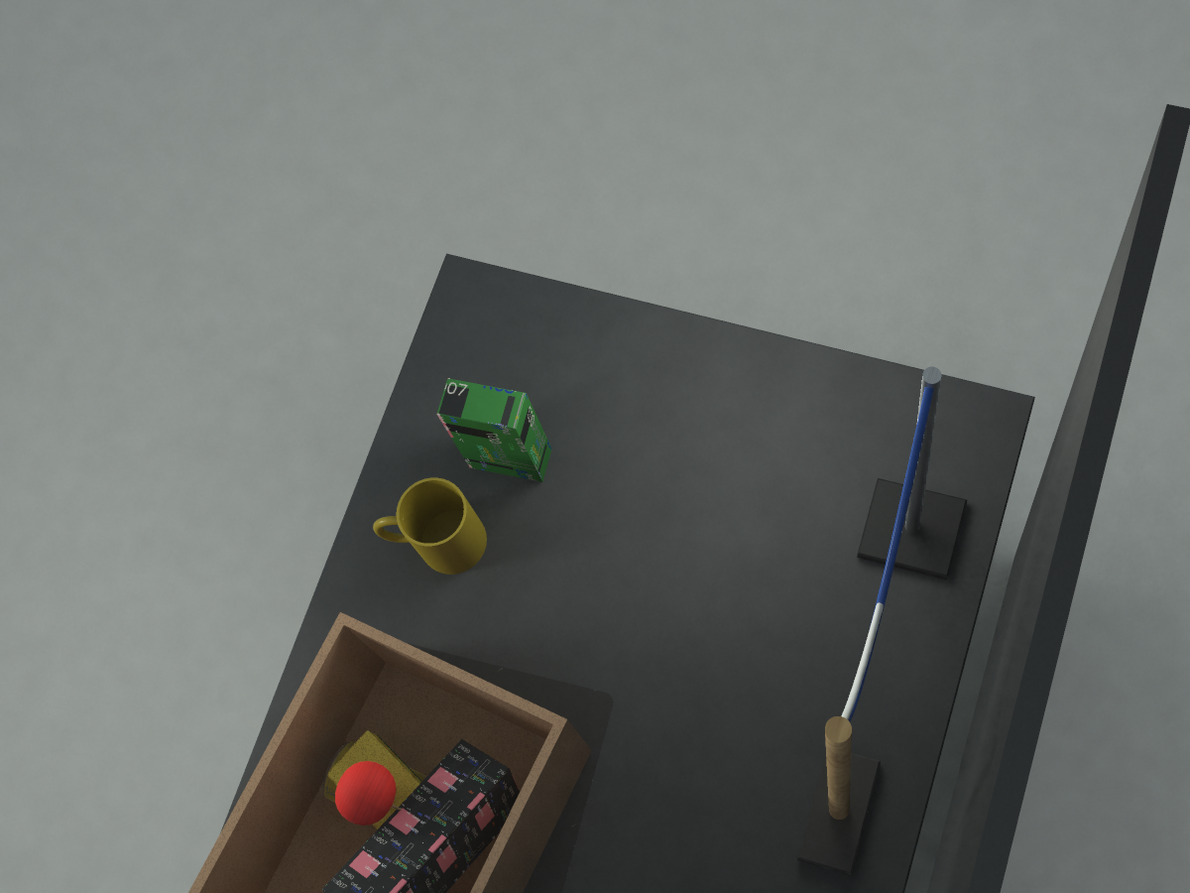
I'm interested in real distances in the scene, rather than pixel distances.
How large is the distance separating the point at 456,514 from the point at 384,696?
8.59 inches

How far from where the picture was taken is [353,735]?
1807mm

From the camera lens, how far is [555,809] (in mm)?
1718

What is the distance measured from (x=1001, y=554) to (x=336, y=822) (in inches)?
43.53

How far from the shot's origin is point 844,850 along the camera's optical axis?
168.3 cm

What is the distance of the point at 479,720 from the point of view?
179.4 cm

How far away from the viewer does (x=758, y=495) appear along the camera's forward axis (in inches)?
72.55

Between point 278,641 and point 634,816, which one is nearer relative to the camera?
point 634,816

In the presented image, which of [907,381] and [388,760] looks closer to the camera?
[388,760]

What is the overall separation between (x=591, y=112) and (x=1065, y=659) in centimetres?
116.7

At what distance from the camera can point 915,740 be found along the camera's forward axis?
1726 millimetres

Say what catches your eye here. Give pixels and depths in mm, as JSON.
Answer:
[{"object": "box", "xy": [495, 430], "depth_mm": 1747}]

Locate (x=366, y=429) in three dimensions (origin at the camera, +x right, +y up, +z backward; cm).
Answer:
(-36.1, 2.7, -262.9)

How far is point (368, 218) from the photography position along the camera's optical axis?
276.2cm

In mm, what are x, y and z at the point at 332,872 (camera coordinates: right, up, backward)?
(-277, -450, -1758)

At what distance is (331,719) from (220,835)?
0.593ft

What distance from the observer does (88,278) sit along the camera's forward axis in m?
2.797

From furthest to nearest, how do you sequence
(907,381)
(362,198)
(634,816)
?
(362,198) > (907,381) > (634,816)
